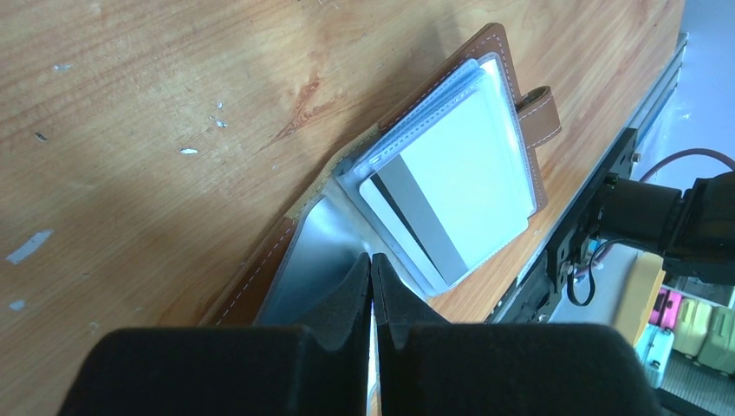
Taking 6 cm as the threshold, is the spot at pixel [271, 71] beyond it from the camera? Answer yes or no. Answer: Yes.
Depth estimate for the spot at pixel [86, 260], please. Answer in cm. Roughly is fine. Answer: Around 9 cm.
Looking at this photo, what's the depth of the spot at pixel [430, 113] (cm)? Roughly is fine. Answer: Around 12 cm.
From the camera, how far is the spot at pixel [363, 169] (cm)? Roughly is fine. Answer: Around 12 cm.
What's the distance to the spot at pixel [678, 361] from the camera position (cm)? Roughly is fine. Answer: Around 333 cm.
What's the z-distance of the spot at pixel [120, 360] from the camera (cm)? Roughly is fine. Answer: Around 3 cm.
